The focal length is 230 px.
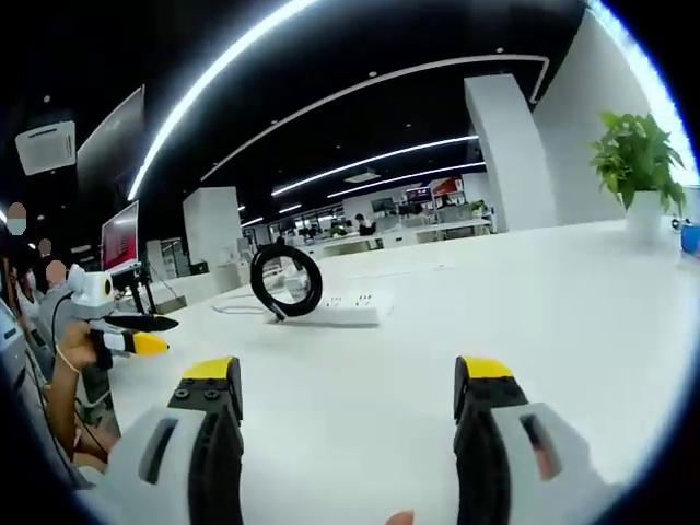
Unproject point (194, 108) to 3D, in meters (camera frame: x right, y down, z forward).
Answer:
(-1.995, -1.968, 1.963)

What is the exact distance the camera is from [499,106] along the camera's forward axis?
196.2 cm

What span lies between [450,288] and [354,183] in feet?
16.374

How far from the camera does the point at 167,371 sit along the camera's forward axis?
0.208m

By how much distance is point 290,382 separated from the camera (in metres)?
0.185

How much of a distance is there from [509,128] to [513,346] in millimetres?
3090

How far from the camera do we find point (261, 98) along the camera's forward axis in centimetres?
229.2

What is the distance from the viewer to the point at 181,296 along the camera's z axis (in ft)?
5.492

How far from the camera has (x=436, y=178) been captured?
4.774m

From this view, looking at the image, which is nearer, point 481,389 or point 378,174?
point 481,389

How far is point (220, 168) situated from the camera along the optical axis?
3.909 m

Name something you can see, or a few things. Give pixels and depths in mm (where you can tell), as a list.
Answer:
- strip (341, 312): 295 mm
- black coil (284, 282)

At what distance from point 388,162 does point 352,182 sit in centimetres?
93.2

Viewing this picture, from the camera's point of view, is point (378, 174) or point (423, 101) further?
point (378, 174)

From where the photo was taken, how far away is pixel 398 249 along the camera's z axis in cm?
97.1

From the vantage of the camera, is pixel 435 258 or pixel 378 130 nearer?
pixel 435 258

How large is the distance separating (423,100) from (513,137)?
1.496 metres

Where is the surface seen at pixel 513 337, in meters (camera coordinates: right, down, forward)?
(0.154, 0.071, 0.167)
